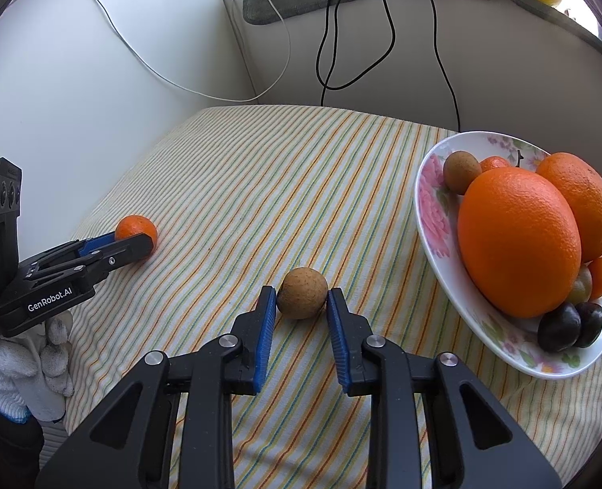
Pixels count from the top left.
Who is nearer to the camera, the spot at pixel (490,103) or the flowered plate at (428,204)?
The flowered plate at (428,204).
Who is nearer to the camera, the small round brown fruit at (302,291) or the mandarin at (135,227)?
The small round brown fruit.
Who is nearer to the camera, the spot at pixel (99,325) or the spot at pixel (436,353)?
The spot at pixel (436,353).
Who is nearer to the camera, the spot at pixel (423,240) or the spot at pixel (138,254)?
The spot at pixel (423,240).
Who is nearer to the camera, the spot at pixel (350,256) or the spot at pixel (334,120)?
The spot at pixel (350,256).
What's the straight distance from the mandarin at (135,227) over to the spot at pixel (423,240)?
19.5 centimetres.
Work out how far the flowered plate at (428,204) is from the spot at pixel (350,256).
5.5 centimetres.
